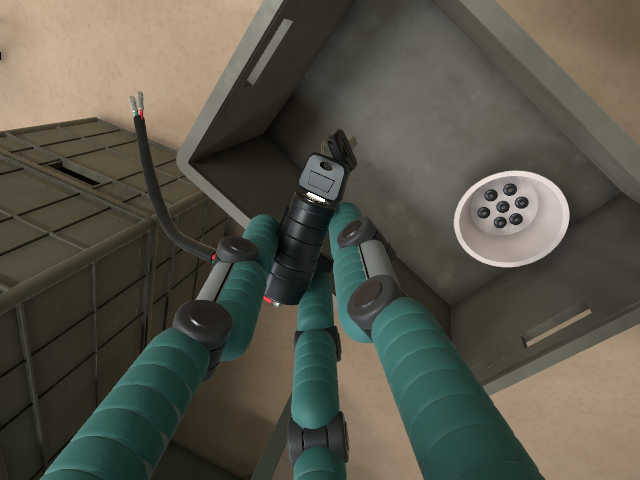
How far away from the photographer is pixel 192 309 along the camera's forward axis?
96 mm

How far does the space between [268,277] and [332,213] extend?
0.040 m

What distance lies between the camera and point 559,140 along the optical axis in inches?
26.53

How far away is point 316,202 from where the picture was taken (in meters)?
0.154

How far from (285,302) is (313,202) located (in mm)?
46

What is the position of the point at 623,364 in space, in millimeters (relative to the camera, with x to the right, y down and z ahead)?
(702, 288, 852)

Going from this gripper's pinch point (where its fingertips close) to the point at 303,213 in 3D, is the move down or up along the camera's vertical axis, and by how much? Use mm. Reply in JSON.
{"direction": "up", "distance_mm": 18}

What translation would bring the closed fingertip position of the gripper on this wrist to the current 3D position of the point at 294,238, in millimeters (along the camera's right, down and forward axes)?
(-5, -8, -11)

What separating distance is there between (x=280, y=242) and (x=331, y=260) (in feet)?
0.082

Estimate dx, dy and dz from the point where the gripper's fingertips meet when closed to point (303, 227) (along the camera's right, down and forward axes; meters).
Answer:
(-0.001, -0.013, -0.013)

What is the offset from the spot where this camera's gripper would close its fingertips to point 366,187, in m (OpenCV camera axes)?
(0.109, -0.124, 0.653)

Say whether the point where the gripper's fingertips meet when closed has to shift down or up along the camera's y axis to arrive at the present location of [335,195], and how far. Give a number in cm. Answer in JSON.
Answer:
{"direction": "up", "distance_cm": 2.6}

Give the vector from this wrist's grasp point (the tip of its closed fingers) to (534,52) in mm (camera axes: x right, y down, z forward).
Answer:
(238, -211, 233)

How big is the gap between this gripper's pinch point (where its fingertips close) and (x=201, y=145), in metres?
0.483

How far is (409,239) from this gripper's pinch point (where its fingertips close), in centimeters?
70.5

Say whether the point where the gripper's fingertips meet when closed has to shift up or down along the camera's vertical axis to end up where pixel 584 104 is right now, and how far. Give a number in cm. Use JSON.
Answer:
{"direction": "up", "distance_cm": 15.6}

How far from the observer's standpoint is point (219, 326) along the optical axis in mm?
95

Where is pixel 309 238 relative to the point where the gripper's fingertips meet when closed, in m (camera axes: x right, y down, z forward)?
(0.001, -0.008, -0.011)

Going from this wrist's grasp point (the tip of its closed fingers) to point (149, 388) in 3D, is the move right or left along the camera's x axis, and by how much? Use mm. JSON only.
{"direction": "left", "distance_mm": 29}

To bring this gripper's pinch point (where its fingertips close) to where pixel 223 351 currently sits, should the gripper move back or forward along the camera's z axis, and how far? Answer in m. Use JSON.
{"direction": "back", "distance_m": 0.067}
